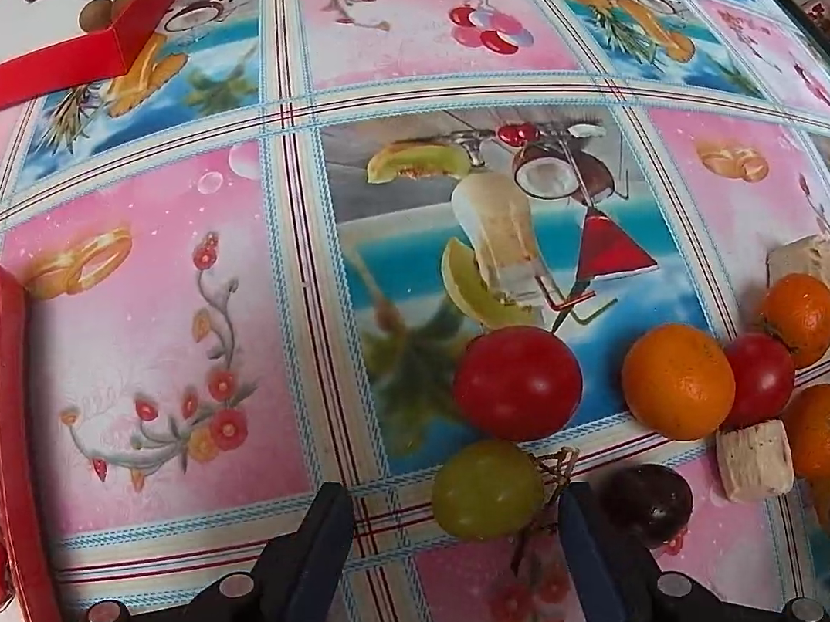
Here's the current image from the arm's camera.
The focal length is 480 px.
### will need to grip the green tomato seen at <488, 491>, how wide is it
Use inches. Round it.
1in

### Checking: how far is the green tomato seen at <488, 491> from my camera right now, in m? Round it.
0.11m

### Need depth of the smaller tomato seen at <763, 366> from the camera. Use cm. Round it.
13cm

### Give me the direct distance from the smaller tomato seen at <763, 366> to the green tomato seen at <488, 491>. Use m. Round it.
0.09m

